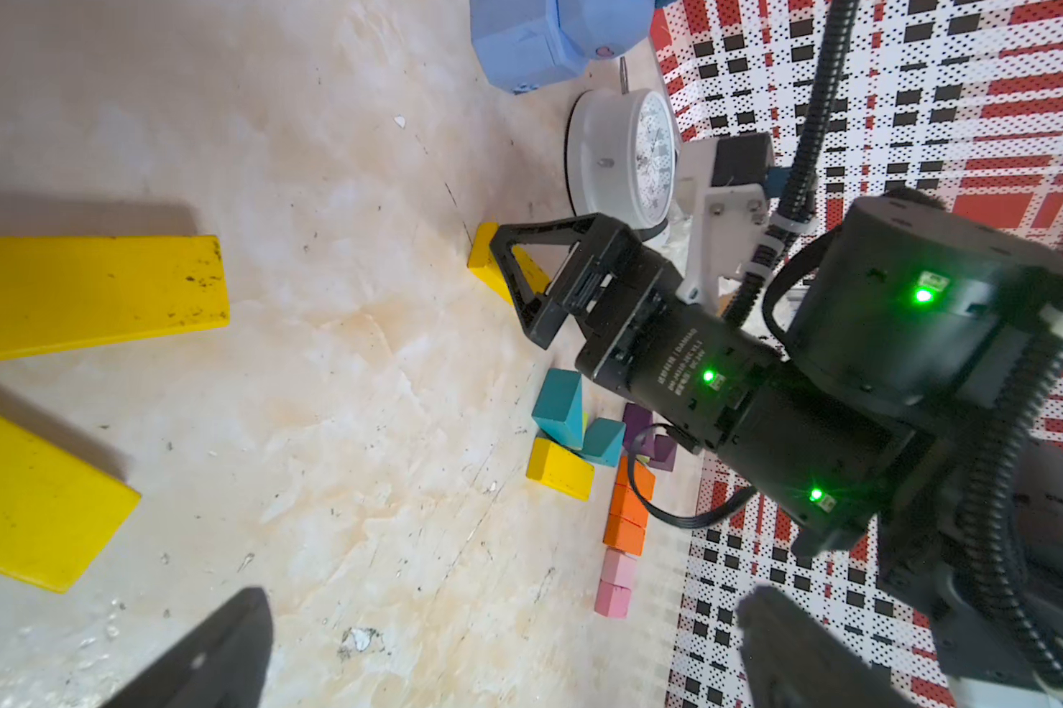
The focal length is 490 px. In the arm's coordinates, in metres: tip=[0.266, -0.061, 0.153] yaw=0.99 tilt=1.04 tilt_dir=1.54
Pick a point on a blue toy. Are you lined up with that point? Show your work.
Blue toy: at (547, 11)
Where the gripper would land, going straight down: (182, 490)
Offset right in the picture ≈ 0.147 m
Offset up in the picture ≈ 0.212 m
Picture right, in the arm's axes = (cos(yaw), sin(yaw)) = (cos(0.99), sin(0.99)) = (0.549, 0.836)
Picture up, in the arm's axes = (-sin(yaw), cos(yaw)) = (-0.836, 0.549)
Move = offset right * picture right + offset up * picture up = 0.147 * (0.549, 0.836) + 0.212 * (-0.836, 0.549) = (-0.097, 0.239) m
New position = tip + move = (0.266, -0.061) + (-0.097, 0.239) = (0.169, 0.178) m
Distance to move = sqrt((-0.097)^2 + 0.239^2) = 0.258 m
Lined up (within 0.02 m)? 0.258 >= 0.02, so no
